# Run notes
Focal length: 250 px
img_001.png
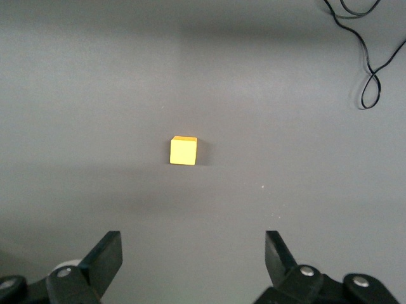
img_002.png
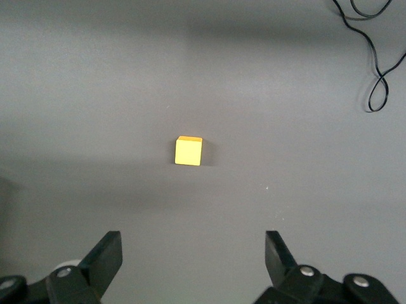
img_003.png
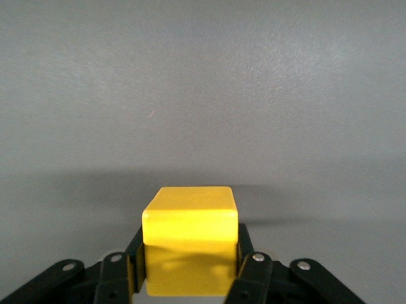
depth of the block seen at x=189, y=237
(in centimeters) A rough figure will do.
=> 13
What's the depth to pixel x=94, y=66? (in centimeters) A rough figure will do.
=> 20
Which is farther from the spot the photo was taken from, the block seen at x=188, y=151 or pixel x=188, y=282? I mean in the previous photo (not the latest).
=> pixel x=188, y=282
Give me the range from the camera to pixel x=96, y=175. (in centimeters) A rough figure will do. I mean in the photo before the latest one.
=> 56
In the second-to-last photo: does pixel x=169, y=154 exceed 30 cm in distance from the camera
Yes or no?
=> Yes.
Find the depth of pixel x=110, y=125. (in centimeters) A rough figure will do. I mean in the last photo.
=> 21
